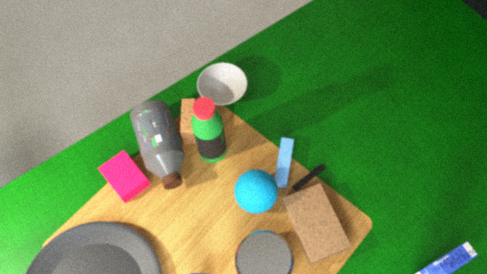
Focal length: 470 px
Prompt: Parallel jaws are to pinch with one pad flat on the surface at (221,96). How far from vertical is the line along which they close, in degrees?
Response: about 1 degree

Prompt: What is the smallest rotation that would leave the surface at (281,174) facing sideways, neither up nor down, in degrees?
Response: about 90 degrees

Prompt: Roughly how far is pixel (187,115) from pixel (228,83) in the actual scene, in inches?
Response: about 4 in

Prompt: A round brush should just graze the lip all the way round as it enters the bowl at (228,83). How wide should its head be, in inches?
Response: about 3 in

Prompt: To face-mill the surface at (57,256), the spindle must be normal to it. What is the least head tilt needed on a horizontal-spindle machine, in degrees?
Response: about 72 degrees

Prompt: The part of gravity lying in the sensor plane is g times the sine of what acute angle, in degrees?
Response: about 26 degrees

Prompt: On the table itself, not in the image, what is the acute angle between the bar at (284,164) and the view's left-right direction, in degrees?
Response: about 79 degrees

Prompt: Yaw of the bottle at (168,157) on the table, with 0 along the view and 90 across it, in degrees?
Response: about 17 degrees

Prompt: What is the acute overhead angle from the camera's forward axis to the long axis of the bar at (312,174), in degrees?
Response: about 56 degrees

